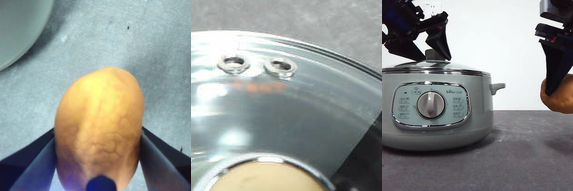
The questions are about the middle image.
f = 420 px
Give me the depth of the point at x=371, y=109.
~21.6cm
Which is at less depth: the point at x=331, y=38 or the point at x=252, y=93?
the point at x=252, y=93
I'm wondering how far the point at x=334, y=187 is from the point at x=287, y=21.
~33.4cm
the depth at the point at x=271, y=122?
~21.3cm
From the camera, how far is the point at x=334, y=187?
~12.4cm
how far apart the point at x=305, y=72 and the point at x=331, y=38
~22.6cm
